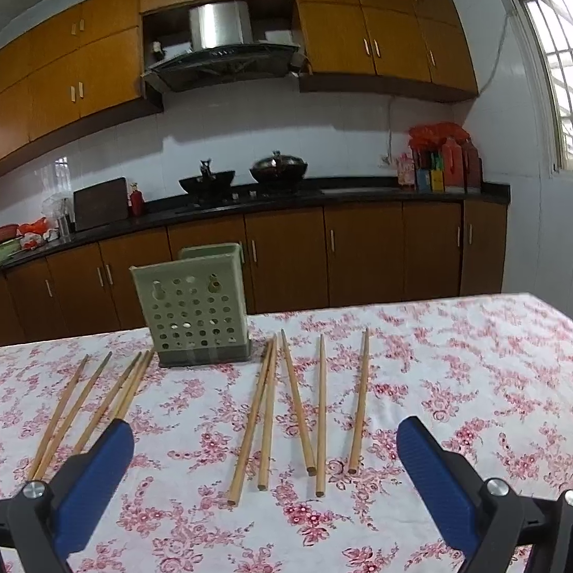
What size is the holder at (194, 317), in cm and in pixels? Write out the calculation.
Physical size ≈ 15.8 cm
Edges: (184, 249), (197, 365)
Apparent size = sqrt((197 - 184)^2 + (365 - 249)^2) = 117 px
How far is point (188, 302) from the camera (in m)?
0.38
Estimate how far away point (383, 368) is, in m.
0.37
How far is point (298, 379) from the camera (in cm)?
37.2
